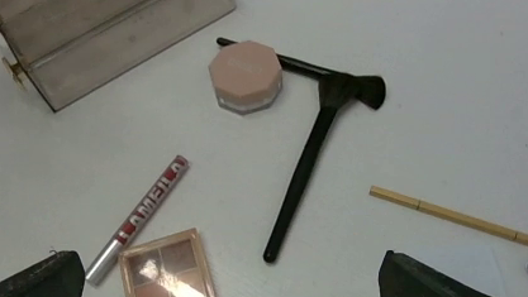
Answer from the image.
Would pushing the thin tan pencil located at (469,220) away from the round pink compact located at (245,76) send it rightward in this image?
Yes.
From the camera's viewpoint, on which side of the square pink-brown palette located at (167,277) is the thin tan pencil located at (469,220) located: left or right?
Right.
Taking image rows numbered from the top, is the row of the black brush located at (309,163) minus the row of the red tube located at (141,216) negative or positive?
Negative.
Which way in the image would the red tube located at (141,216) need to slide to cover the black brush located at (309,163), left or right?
Right.
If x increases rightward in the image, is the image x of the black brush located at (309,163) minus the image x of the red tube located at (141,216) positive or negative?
Positive.
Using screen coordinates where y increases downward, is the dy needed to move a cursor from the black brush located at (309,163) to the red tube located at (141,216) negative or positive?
Positive.
